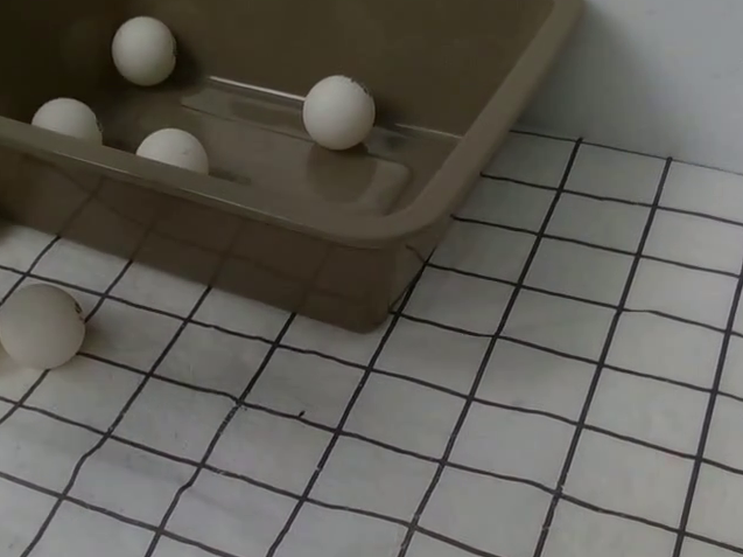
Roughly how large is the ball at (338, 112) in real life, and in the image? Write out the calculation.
Physical size: about 3.9 cm
Edges: (322, 145), (354, 81)
Size in the image = sqrt((354 - 322)^2 + (145 - 81)^2) = 72 px
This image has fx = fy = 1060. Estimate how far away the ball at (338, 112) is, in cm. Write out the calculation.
Depth = focal length * physical size / size in the image = 1060 * 3.9 / 72 = 57.4 cm
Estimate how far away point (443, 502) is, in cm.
44.4
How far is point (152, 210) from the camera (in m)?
0.509
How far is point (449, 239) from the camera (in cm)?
56.1
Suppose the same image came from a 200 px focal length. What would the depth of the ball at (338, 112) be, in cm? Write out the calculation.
Depth = focal length * physical size / size in the image = 200 * 3.9 / 72 = 10.8 cm
